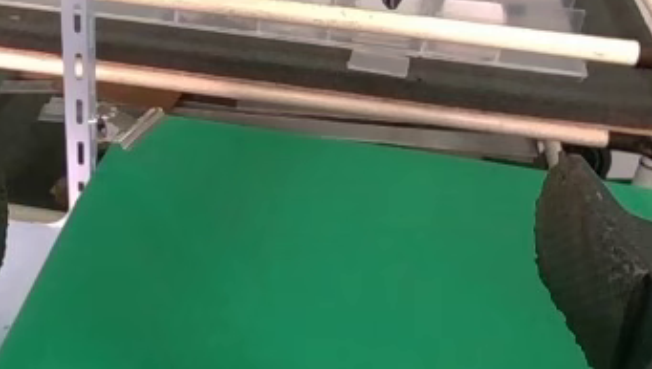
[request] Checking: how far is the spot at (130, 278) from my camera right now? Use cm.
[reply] Estimated at 64.0 centimeters.
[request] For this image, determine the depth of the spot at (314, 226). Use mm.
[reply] Maybe 719 millimeters.
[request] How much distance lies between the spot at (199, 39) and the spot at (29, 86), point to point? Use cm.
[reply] Roughly 68.7 centimeters.
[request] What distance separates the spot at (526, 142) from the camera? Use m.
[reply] Maybe 1.100 meters.
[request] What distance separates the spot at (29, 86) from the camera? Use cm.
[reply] Close to 158.0 centimeters.
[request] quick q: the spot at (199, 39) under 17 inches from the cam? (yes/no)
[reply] no
